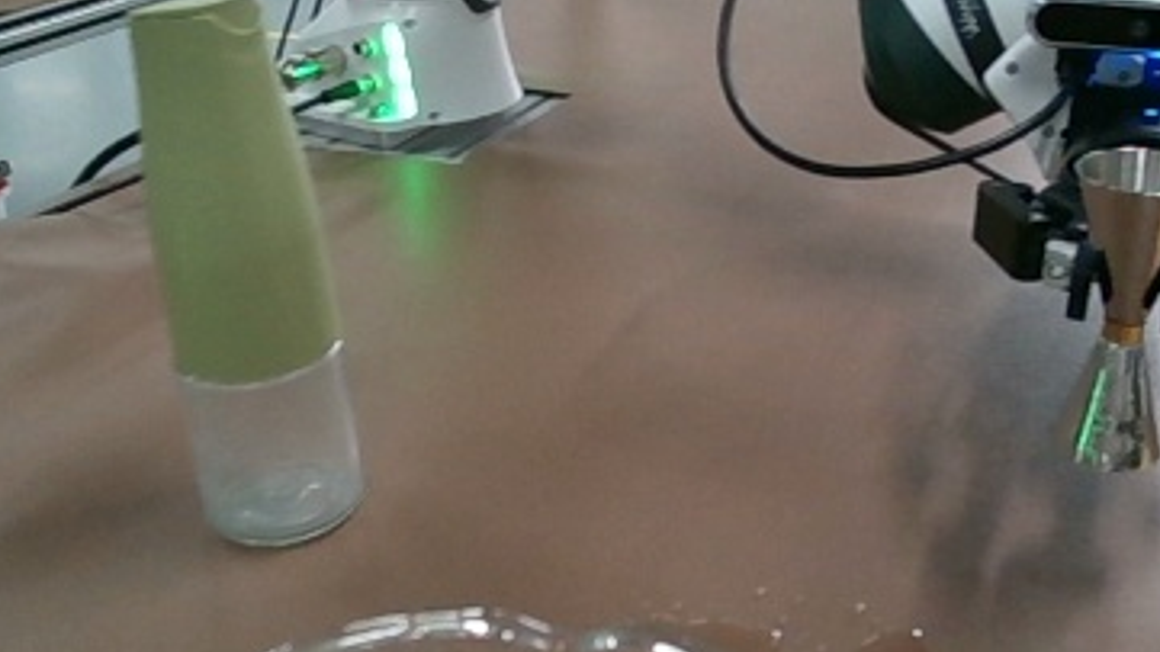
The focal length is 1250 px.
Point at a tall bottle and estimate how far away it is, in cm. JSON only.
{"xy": [229, 184], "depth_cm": 48.2}
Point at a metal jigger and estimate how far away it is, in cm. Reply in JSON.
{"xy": [1142, 194], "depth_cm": 45.1}
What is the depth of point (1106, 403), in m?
0.497
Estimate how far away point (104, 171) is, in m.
0.993
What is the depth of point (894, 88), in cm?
61.8
